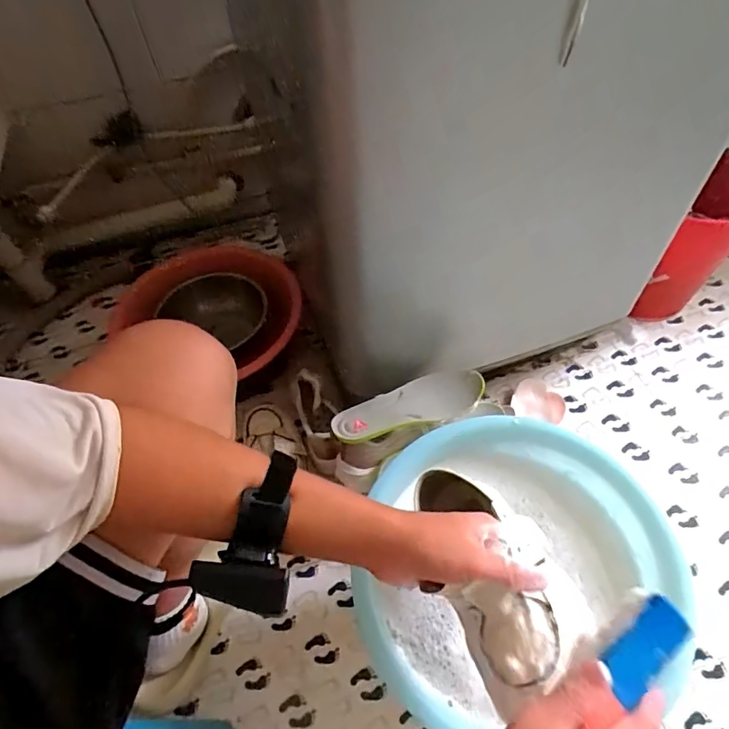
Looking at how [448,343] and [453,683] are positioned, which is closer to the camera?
[453,683]

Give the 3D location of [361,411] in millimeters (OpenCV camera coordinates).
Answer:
(-5, 69, 717)

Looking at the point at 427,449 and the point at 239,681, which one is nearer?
the point at 427,449

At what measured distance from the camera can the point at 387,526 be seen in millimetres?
366

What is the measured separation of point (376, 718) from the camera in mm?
669

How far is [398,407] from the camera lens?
727 mm

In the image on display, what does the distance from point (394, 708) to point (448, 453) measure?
14.74 inches

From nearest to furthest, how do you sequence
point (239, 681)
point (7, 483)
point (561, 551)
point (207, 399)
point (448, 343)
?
point (7, 483)
point (207, 399)
point (561, 551)
point (239, 681)
point (448, 343)

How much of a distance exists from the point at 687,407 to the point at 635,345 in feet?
0.504

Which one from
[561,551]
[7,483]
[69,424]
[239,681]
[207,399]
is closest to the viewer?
[7,483]

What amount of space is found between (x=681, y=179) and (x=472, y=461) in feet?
1.537

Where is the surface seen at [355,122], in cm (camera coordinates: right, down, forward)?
(-1.0, -24.5, 49.7)

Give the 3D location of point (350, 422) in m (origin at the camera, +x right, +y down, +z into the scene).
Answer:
(-0.019, 0.081, 0.685)

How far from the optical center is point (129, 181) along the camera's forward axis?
0.966 meters

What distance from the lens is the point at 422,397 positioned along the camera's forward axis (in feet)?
2.390

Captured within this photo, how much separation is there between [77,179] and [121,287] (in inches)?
9.12

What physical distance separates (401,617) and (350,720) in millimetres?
246

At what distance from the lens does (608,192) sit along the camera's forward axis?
2.166 feet

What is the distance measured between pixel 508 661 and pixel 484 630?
3.3cm

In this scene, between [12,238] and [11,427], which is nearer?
[11,427]

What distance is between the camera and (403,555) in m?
0.361

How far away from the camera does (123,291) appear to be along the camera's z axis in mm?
1074

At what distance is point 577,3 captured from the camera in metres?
0.407
